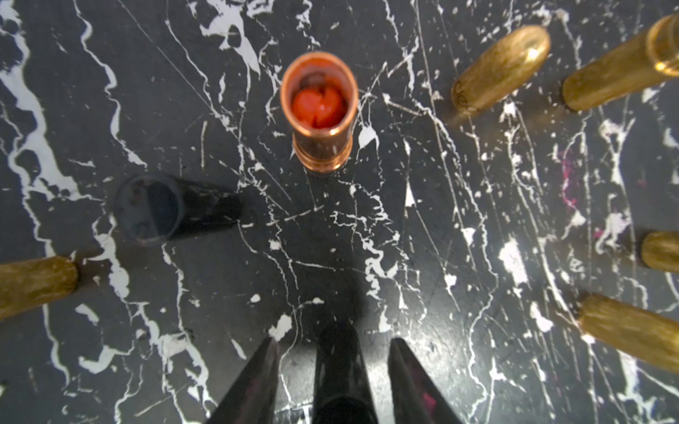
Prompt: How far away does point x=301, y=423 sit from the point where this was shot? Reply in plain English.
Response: Point x=301, y=423 appears at a camera distance of 0.118 m.

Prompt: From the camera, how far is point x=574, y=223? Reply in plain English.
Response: Measured from the camera, point x=574, y=223 is 0.122 m away.

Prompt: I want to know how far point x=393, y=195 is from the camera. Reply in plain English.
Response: Relative to the camera, point x=393, y=195 sits at a depth of 0.118 m.

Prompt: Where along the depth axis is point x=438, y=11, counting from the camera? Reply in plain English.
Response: Along the camera's viewing axis, point x=438, y=11 is 0.118 m out.

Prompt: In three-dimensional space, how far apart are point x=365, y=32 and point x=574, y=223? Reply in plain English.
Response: A straight line from point x=365, y=32 to point x=574, y=223 would be 0.128 m long.

